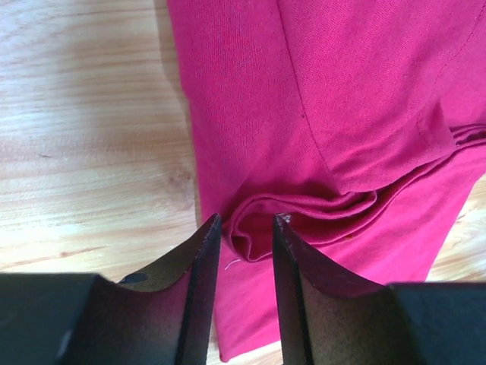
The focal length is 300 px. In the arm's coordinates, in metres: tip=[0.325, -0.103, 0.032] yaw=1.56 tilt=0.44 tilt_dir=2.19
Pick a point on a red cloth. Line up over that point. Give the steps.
Red cloth: pixel (338, 110)
Spot straight below the gripper: (237, 210)
Gap right in the image ≈ 0.057 m
Gap up in the image ≈ 0.047 m
Image right, in the arm's axes = (cos(yaw), sin(yaw)) = (cos(1.56), sin(1.56)) = (0.011, 1.000)
Image up, in the arm's axes = (-sin(yaw), cos(yaw)) = (-1.000, 0.011)
Move = gap right × image right + gap up × image up = 0.057 × (0.011, 1.000) + 0.047 × (-1.000, 0.011) = (-0.046, 0.058) m
Target = tip + move = (0.325, -0.103) + (-0.046, 0.058) = (0.279, -0.045) m
Length of the move = √((-0.046)² + 0.058²) = 0.074 m
Lined up before the move (within 0.02 m)? 0.074 ≥ 0.02, so no
